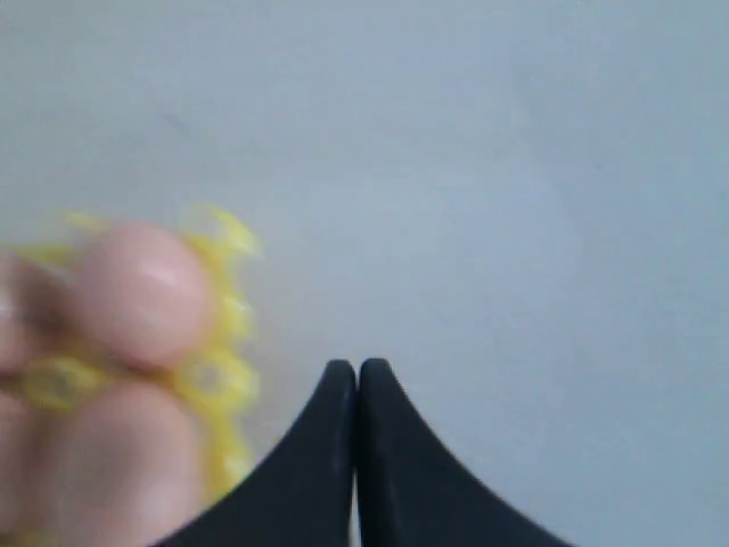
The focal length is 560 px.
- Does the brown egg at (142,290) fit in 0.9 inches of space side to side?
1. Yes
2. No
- 2
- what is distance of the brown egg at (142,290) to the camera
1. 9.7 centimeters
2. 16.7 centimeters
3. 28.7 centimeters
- 2
